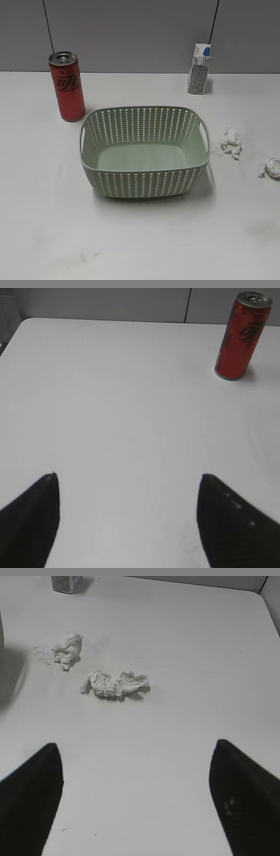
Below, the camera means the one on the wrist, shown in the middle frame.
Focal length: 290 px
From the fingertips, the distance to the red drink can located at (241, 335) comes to 43.4 cm.
